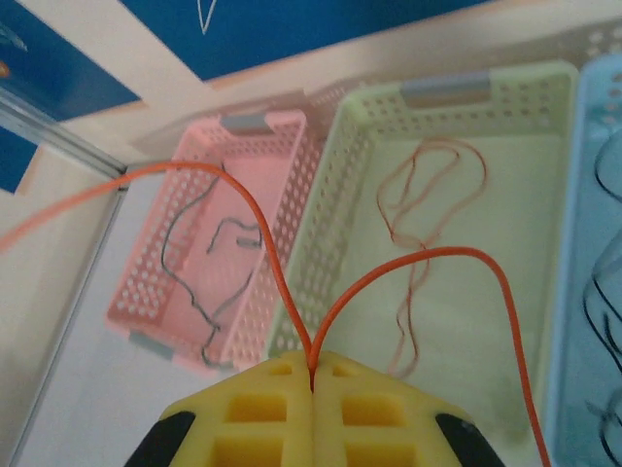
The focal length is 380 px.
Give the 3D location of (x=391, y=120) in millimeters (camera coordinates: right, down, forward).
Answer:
(88, -122, 411)

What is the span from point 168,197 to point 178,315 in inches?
6.23

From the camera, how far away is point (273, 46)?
1.291ft

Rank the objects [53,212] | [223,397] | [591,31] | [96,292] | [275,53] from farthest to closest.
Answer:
[53,212]
[96,292]
[275,53]
[591,31]
[223,397]

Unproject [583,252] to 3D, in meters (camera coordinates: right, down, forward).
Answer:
(0.224, 0.015, 0.308)

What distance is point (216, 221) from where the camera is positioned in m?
0.544

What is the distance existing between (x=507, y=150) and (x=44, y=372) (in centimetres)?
78.6

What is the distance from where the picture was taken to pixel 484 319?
328 mm

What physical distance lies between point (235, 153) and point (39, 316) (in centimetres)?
48.6

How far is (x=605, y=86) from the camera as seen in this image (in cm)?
29.1

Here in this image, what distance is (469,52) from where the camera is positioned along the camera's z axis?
0.347 metres

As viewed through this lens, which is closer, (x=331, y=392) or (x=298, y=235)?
(x=331, y=392)

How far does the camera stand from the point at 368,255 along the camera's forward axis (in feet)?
1.338

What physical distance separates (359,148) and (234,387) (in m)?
0.382

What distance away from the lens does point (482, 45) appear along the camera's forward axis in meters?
0.337

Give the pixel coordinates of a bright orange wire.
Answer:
(457, 250)

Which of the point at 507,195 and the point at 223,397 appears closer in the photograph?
the point at 223,397

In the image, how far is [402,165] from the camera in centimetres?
42.7
